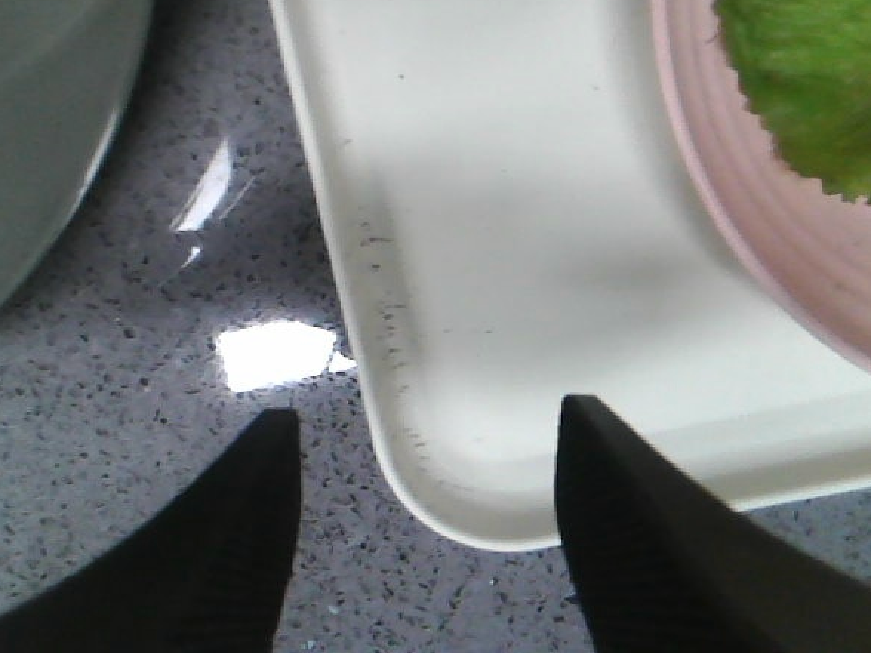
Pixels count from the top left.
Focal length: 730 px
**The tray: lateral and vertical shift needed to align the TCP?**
Go 2.7 centimeters to the right and 0.7 centimeters up.

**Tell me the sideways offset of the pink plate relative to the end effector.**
Approximately 10.2 centimeters to the right.

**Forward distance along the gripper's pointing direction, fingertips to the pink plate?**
Approx. 6.7 centimeters.

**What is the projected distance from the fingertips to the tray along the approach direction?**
Around 7.1 centimeters to go.

